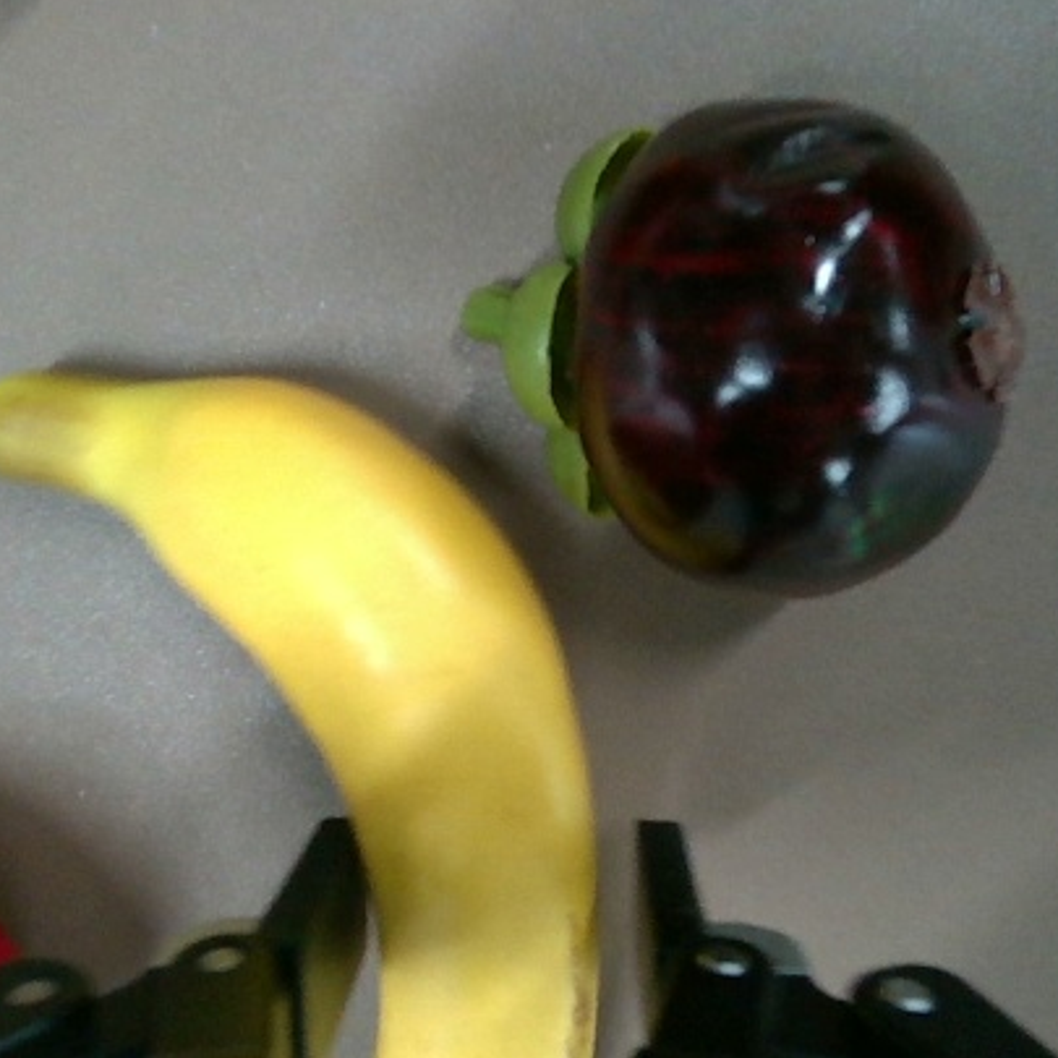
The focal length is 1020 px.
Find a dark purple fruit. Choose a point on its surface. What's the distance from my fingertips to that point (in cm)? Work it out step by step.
Where the fingertips would meet: at (498, 911), depth ≈ 16.4 cm
Dark purple fruit: at (800, 340), depth ≈ 11.2 cm
Forward = object depth - fingertip depth = 11.2 - 16.4 = -5.2 cm
Right of the fingertips ≈ 3.7 cm
Down from the fingertips ≈ -8.3 cm
Total distance = √(forward² + right² + down²) = √((-5.2)² + 3.7² + (-8.3)²) = 10.5 cm
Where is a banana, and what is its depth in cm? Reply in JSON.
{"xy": [320, 536], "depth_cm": 13.9}
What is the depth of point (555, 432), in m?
0.14
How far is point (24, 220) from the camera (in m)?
0.16
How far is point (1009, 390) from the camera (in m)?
0.12
